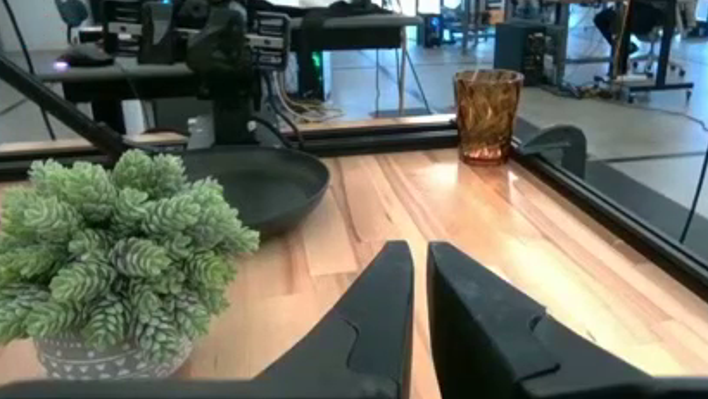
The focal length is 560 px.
the point at (688, 132) depth (from camera): 394 centimeters
the point at (681, 59) distance from viewpoint: 528 centimeters
further back: the point at (612, 128) or the point at (404, 199): the point at (612, 128)
estimated 3D distance, the point at (612, 128) to the point at (681, 59): 190 centimeters
